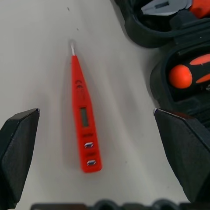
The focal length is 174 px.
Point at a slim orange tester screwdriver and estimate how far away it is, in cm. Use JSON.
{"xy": [82, 117], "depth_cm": 14.6}
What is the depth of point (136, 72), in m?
0.166
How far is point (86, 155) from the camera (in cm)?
13.9
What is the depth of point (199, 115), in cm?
15.1
